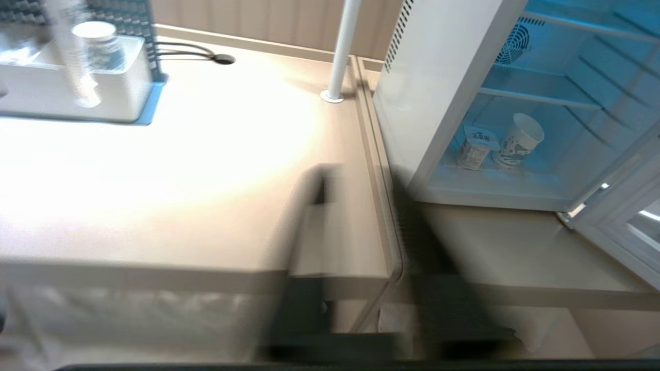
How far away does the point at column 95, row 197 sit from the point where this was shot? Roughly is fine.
Approx. 20 inches
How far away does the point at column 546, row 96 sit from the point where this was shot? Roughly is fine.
Approx. 25 inches
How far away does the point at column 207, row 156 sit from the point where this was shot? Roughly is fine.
Approx. 24 inches
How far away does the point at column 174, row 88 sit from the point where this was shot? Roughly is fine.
Approx. 29 inches
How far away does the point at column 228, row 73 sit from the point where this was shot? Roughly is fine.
Approx. 33 inches
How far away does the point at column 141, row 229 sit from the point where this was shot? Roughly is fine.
Approx. 19 inches
